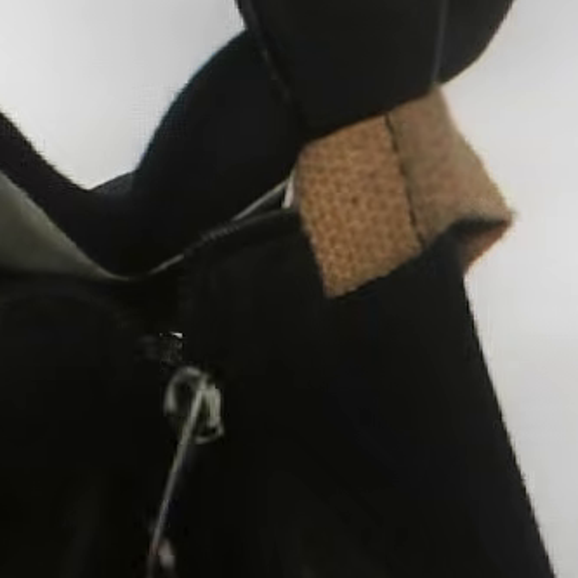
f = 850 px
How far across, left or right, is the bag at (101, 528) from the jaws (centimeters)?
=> left 1
